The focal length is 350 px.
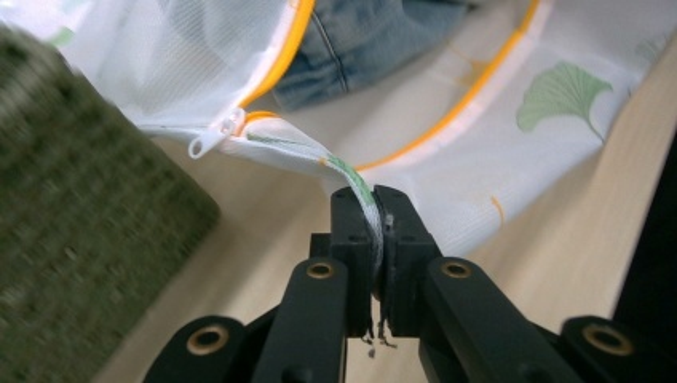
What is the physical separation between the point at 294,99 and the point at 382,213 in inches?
6.07

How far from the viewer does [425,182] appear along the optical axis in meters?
0.195

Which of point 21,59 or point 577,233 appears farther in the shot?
point 577,233

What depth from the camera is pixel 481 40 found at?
9.88 inches

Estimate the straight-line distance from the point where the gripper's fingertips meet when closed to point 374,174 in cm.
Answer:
8.7

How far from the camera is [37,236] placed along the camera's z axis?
0.382ft

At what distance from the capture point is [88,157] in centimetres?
12.1

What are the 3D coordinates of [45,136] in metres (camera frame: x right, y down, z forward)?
(-0.090, -0.017, 0.105)

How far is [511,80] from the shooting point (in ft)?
0.731

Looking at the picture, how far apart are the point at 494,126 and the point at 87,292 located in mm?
225

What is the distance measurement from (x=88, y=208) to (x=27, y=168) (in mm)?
27

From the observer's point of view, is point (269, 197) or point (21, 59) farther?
point (269, 197)

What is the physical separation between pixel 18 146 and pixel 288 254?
0.123 meters

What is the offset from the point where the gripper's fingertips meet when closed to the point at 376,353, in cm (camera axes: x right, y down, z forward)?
(0.9, 7.1, 5.4)

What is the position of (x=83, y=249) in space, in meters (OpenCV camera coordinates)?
(-0.100, 0.023, 0.134)

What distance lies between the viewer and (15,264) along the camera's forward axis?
4.50 inches

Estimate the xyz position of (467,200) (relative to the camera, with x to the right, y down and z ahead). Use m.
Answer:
(0.070, 0.005, 0.189)

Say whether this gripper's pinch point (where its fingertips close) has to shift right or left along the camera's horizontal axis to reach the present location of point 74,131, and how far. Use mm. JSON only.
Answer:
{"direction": "left", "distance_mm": 96}

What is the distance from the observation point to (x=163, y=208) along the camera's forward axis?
16.3cm

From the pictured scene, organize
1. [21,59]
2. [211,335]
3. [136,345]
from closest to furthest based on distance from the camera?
[211,335] → [21,59] → [136,345]

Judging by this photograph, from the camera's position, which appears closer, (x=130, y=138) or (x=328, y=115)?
(x=130, y=138)

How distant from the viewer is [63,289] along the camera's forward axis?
5.27 inches

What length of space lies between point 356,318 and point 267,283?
0.118 meters

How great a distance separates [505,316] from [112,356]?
0.630ft

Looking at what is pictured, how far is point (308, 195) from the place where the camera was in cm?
20.8

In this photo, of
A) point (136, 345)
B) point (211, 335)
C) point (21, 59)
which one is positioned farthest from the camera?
point (136, 345)

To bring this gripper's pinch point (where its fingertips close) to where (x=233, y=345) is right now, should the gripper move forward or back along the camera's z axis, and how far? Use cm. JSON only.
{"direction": "back", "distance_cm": 5.9}
